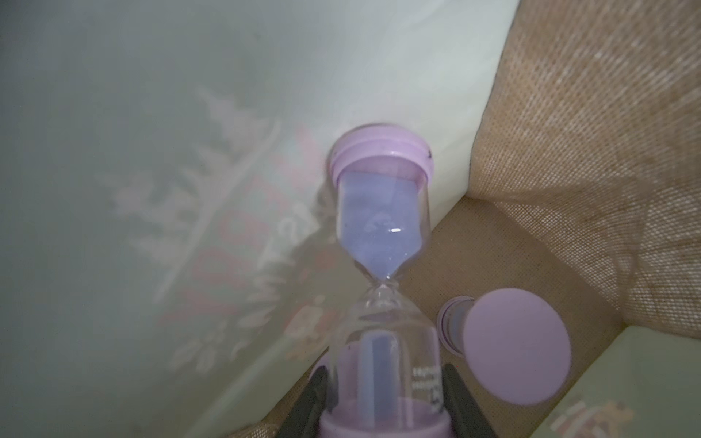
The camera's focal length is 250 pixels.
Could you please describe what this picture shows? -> A gripper is around a clear sand timer with pink ends and pale purple sand, with another pink-ended object behind it, among woven brown fabric and pale green printed surfaces.
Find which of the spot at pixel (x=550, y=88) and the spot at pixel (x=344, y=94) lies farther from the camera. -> the spot at pixel (x=550, y=88)
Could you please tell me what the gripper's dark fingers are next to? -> The gripper's dark fingers are on either side of the lower part of an hourglass.
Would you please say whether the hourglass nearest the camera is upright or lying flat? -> Roughly upright, tilted slightly
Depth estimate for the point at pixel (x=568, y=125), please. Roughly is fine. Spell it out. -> ten centimetres
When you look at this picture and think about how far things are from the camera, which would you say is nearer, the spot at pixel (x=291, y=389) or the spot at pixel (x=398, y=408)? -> the spot at pixel (x=398, y=408)
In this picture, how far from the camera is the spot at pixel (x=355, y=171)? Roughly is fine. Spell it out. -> nine centimetres
